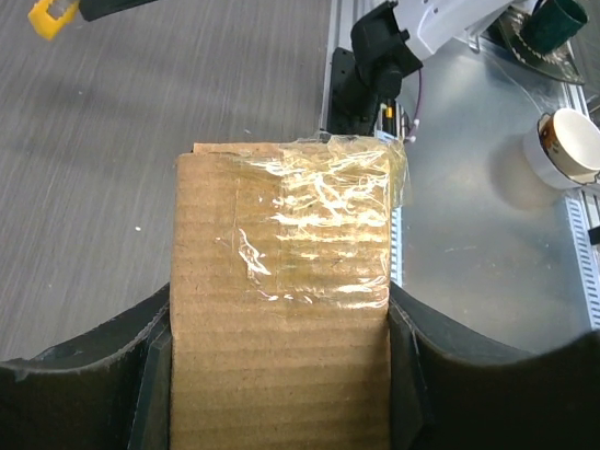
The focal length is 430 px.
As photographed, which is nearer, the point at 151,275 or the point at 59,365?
the point at 59,365

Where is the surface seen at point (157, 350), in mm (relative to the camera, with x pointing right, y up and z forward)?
(-28, -25, 84)

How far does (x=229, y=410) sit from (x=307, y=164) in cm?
5.6

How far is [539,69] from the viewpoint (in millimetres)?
830

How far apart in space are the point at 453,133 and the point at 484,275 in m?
0.237

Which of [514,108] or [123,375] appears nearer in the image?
[123,375]

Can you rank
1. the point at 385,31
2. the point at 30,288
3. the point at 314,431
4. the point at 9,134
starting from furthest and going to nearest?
the point at 385,31 → the point at 9,134 → the point at 30,288 → the point at 314,431

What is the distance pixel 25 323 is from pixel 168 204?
173 millimetres

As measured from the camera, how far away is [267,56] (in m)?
0.602

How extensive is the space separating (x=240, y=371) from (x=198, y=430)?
1.4 centimetres

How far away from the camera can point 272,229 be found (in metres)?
0.097

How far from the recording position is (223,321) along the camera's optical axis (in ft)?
0.307

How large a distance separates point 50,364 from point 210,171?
0.051 m

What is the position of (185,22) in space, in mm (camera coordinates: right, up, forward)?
(-153, 272, 568)

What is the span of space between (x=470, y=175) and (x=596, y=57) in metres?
2.991

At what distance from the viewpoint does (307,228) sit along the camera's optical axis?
0.323ft

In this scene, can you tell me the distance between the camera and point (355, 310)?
0.097 meters

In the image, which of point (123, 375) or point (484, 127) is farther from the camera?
point (484, 127)

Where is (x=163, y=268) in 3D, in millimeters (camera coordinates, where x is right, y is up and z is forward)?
(-138, -44, 435)

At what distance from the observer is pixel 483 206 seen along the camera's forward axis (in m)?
0.653

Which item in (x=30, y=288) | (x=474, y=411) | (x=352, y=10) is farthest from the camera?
(x=352, y=10)

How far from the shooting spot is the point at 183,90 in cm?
52.6

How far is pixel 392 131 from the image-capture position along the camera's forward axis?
63.5 centimetres
